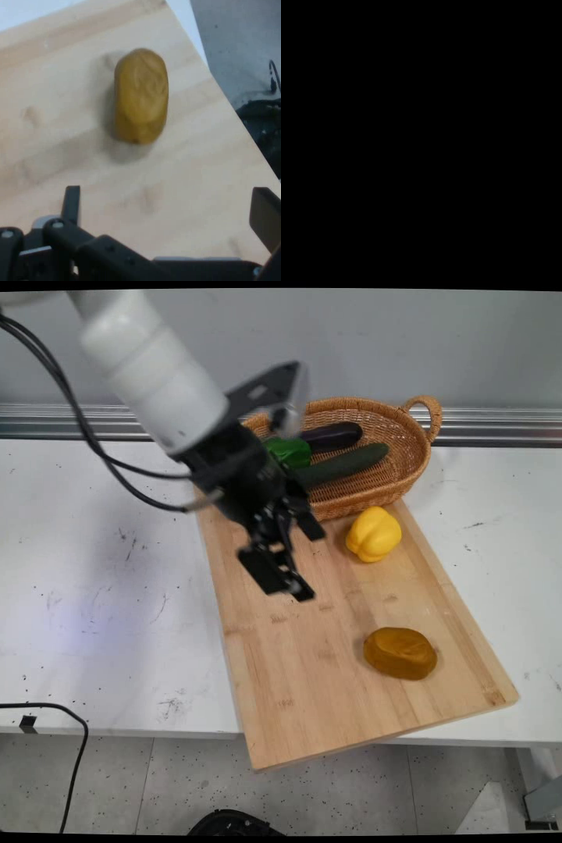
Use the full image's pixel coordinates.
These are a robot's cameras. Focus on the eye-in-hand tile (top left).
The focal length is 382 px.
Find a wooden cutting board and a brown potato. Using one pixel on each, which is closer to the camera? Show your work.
Wooden cutting board: pixel (49, 134), depth: about 37.0 cm
Brown potato: pixel (141, 95), depth: about 32.7 cm
Compare the depths: 32.7 < 37.0
Answer: brown potato
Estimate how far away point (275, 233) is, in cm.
14.6
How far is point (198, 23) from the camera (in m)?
1.067
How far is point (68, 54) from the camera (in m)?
0.400
